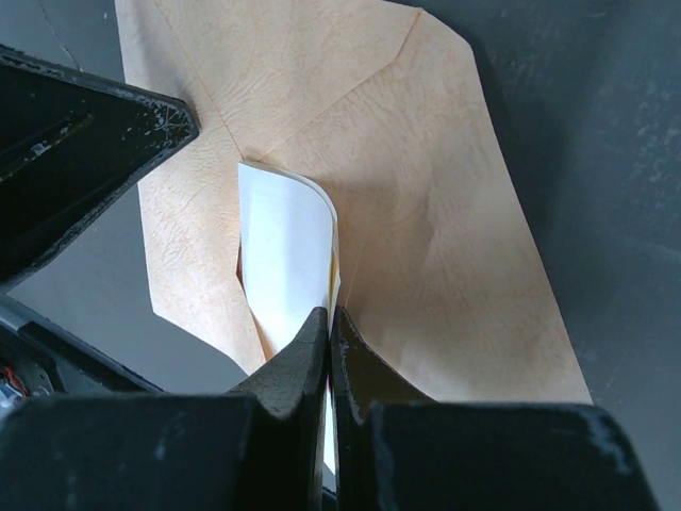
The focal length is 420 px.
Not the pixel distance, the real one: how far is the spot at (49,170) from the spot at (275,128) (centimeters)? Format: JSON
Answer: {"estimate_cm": 6.7}
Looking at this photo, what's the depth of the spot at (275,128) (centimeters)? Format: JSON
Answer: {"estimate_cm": 13.8}
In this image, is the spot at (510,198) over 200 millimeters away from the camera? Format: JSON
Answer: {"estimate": false}
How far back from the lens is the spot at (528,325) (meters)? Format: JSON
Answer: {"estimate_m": 0.125}
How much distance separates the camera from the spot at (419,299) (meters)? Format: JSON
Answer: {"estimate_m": 0.140}
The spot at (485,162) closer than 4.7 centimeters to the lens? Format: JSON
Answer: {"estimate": false}
